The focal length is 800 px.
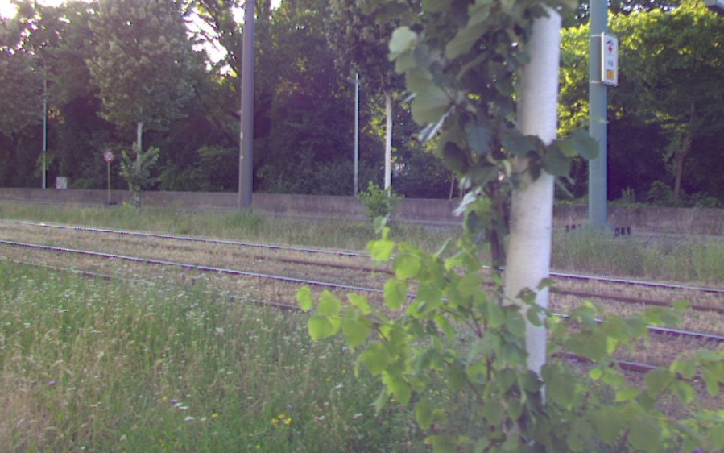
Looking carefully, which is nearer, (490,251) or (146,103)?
(490,251)

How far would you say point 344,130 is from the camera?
118ft

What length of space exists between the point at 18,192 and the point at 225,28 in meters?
22.8

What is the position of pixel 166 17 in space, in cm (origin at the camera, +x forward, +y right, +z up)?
(2396, -589, 612)

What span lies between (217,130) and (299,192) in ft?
28.6

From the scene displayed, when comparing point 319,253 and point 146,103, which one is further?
point 146,103

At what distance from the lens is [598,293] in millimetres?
9630

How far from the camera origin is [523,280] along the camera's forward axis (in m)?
10.8

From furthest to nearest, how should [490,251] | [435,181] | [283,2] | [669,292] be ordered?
1. [283,2]
2. [435,181]
3. [490,251]
4. [669,292]

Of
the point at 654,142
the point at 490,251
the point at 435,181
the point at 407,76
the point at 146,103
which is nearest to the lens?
the point at 490,251

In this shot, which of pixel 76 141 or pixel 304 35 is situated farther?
pixel 76 141

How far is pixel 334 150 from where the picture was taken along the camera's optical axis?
121 ft

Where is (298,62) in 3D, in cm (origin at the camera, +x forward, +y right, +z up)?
(3433, -275, 689)

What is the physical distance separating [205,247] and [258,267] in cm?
378

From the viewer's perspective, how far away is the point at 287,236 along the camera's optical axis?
17.0 m

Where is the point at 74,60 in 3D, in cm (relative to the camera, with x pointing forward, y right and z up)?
(4236, -1520, 852)

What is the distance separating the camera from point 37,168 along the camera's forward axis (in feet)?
173

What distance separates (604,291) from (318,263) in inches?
185

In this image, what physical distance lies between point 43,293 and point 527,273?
6.32m

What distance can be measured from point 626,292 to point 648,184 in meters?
21.4

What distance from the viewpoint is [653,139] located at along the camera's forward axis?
2976 centimetres

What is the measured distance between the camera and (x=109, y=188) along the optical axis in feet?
155

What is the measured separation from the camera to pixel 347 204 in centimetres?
3308
